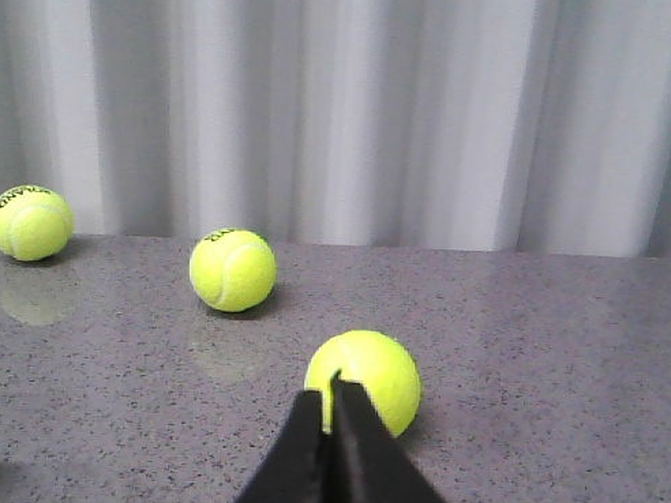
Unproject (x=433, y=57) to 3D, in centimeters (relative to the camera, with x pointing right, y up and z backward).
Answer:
(9.4, 18.6, -65.0)

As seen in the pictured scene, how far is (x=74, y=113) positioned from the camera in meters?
0.632

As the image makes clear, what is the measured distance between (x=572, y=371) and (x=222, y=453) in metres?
0.262

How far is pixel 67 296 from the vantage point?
0.547 metres

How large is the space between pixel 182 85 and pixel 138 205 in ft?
0.430

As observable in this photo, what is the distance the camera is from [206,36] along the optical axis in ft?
2.029

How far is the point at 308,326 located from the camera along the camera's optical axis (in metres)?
0.528

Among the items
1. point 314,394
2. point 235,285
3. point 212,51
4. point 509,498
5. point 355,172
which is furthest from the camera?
point 355,172

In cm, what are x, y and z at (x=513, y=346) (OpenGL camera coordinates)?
(13.7, -7.3, -52.1)

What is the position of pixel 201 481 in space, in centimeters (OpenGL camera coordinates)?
(-7.3, -12.4, -36.3)

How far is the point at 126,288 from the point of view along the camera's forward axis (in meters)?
0.568

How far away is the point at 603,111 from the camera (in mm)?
666

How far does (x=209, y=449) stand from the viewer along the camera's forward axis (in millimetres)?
388

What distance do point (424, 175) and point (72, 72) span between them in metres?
0.354

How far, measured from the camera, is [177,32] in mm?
634

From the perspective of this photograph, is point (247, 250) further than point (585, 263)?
No

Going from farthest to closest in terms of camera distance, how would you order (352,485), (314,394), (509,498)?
(509,498), (314,394), (352,485)

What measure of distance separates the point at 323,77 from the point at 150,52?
167mm

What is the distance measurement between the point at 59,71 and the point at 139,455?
40.0 centimetres

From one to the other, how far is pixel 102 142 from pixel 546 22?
0.425 m

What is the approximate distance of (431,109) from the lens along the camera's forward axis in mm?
670

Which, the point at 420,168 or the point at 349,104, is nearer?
the point at 349,104

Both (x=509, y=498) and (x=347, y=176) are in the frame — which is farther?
(x=347, y=176)
